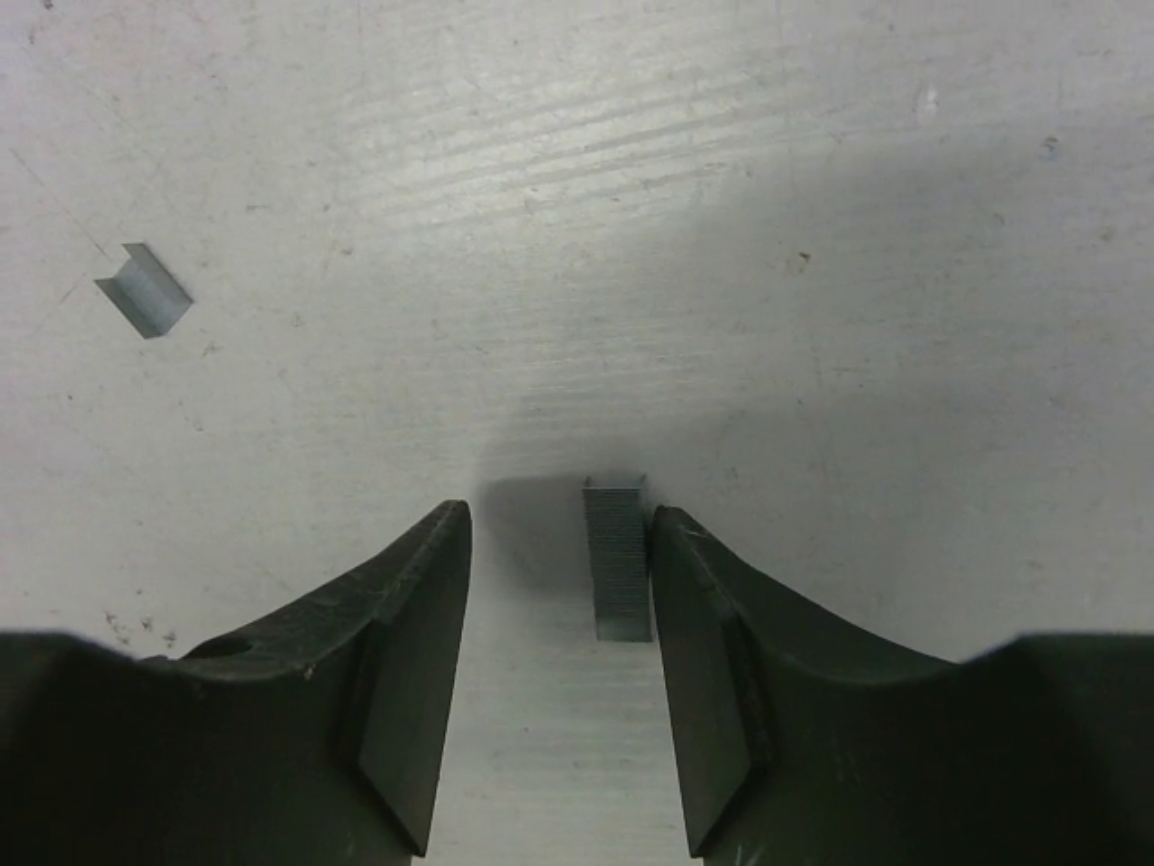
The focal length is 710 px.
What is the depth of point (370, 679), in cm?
7.4
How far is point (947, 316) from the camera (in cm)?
12.7
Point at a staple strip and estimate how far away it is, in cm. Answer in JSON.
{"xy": [619, 556], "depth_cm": 15.2}
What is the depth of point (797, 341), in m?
0.13
